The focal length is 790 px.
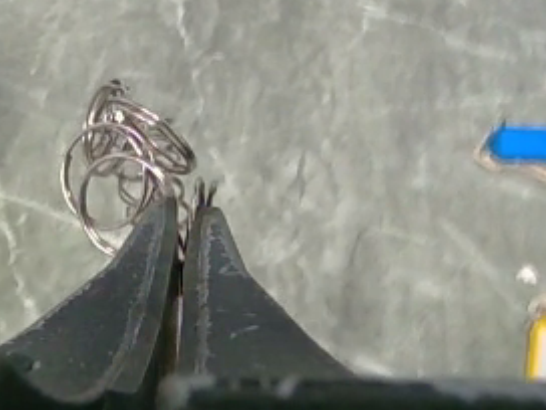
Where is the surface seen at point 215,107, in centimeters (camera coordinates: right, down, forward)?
(-3.9, -6.7, 52.9)

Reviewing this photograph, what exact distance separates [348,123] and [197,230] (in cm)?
37.4

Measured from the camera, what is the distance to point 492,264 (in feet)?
1.373

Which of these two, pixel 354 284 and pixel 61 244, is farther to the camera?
pixel 61 244

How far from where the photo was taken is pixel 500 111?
47.0 centimetres

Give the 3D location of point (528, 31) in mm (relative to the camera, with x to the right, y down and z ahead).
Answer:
(162, -110, 499)

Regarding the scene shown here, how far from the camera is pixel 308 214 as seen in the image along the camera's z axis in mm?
464

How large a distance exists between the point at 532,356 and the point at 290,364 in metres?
0.333

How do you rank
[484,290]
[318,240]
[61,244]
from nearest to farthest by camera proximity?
[484,290] → [318,240] → [61,244]

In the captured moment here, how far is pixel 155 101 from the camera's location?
1.793 ft

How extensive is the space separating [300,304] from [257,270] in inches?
1.33

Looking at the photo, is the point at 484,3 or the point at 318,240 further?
the point at 484,3

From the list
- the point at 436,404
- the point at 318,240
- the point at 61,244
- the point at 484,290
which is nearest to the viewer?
the point at 436,404

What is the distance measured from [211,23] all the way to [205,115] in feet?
0.300

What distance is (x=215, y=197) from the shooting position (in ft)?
1.597

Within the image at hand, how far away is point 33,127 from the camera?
22.18 inches

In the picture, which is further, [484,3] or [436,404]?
[484,3]

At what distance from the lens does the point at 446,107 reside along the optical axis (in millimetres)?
482

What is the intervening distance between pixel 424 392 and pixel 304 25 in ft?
1.757

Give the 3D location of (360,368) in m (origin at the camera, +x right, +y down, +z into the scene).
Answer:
(0.043, 0.081, 0.406)

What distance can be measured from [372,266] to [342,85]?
135mm

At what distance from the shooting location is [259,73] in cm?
53.6

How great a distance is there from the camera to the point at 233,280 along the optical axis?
0.106m
